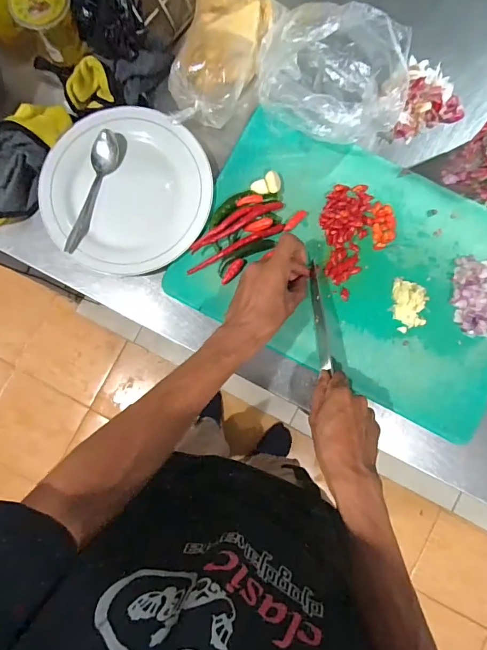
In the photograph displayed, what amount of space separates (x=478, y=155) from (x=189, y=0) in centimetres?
44.9

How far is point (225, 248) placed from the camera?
540 mm

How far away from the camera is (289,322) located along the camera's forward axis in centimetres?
52.5

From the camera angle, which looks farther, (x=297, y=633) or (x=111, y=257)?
(x=111, y=257)

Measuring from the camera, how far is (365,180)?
55.2 centimetres

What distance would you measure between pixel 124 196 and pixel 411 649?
58.0cm

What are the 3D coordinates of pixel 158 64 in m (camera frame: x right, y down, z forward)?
(-0.116, -0.355, 0.575)

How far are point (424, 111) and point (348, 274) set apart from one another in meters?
0.25

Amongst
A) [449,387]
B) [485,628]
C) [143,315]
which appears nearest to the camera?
[449,387]

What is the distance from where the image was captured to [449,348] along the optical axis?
519 mm

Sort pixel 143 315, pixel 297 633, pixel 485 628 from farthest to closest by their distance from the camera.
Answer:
pixel 485 628 → pixel 143 315 → pixel 297 633

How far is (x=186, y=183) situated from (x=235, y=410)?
92.5cm

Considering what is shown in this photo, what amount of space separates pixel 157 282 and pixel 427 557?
4.287 ft

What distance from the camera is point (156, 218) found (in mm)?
557

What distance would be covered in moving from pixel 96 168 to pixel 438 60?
50.1 cm

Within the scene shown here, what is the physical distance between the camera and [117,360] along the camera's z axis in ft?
4.54

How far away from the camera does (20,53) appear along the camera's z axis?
0.58 metres

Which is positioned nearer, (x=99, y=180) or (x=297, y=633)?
(x=297, y=633)

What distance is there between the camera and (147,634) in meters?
0.24

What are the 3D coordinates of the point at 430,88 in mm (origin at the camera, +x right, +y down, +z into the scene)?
(255, -320, 572)

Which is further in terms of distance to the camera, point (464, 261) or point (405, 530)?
point (405, 530)

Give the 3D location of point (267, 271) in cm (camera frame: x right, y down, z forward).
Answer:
(2.6, -5.9, 45.9)

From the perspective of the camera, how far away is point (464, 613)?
49.66 inches
